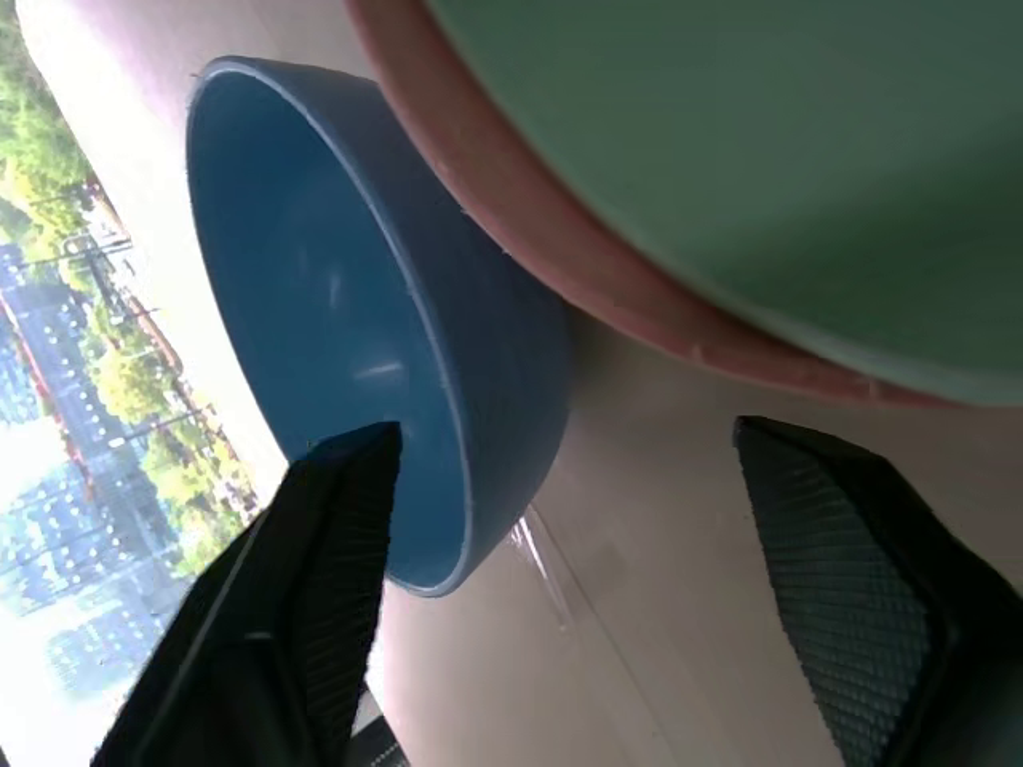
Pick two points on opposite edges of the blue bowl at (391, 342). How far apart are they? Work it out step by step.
Actual size ≈ 11.4 cm
Edges: (190, 105), (527, 502)
Size in pixels = √((527 − 190)² + (502 − 105)²) = 521 px
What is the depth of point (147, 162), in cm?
44.5
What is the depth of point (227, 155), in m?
0.157
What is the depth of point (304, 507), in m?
0.072
